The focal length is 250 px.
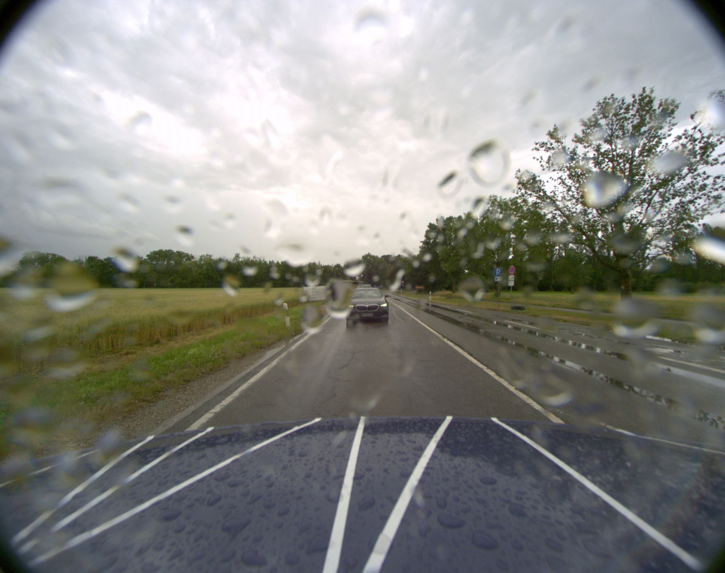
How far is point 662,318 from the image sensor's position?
13571mm

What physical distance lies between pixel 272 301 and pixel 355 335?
12.5 metres

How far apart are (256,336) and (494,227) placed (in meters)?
31.4

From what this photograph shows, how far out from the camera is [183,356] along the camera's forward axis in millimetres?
6233

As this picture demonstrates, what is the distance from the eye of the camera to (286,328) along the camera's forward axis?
890cm

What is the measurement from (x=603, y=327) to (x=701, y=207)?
48.7ft

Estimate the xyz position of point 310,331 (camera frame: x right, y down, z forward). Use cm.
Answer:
(-207, 162, 987)

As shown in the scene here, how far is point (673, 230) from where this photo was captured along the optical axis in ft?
45.1

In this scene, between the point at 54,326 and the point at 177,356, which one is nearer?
the point at 177,356

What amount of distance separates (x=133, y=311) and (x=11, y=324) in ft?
11.3

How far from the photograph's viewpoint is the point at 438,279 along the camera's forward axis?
178 feet

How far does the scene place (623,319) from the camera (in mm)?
12837

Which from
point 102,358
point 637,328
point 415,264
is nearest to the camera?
point 102,358

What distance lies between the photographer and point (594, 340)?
811cm

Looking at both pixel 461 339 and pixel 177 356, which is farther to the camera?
pixel 461 339

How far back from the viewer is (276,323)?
11.0 meters

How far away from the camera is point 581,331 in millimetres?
9807

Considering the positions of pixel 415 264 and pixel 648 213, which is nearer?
pixel 648 213

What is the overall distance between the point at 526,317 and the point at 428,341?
9.80 metres

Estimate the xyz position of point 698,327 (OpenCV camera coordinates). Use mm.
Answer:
(14178, 1627, 10795)

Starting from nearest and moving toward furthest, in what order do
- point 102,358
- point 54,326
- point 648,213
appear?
point 102,358 → point 54,326 → point 648,213

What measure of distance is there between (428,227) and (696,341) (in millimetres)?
39221

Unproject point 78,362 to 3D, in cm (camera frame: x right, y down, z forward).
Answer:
(-692, 177, 617)
